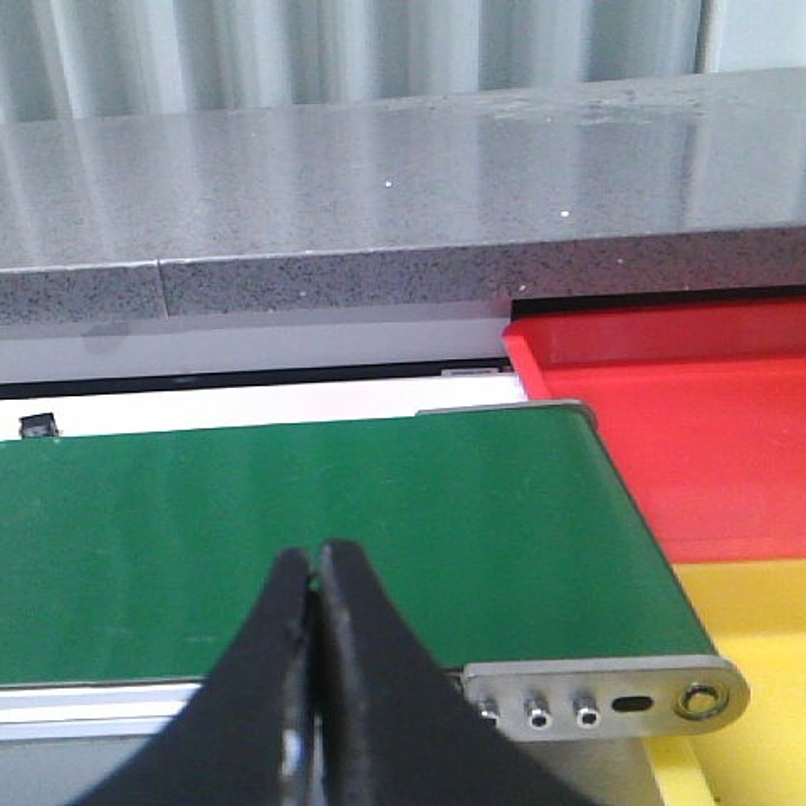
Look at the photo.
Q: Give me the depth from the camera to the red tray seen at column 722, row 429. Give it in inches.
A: 18.5 inches.
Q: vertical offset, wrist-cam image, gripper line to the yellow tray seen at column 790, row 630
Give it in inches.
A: Down 5.4 inches.
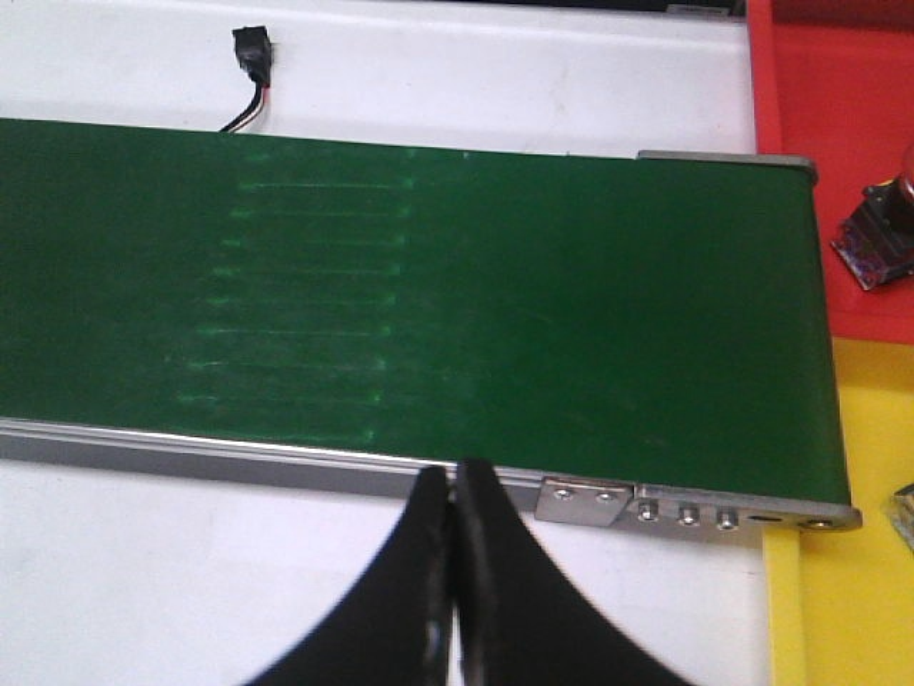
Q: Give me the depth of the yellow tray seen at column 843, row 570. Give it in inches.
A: 12.0 inches.
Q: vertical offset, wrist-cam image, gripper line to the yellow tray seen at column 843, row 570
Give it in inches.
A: Down 5.3 inches.
